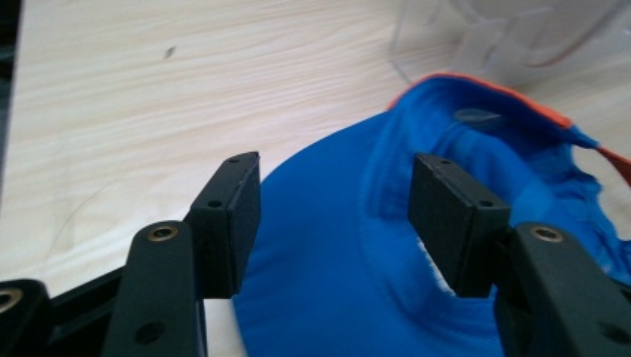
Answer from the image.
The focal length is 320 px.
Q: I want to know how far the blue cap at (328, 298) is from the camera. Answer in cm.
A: Around 15.7 centimetres
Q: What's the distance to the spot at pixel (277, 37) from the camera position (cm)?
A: Around 28.4 centimetres
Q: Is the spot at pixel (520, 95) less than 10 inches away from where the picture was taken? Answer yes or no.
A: Yes
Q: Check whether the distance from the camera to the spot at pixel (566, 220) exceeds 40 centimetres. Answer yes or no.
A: No
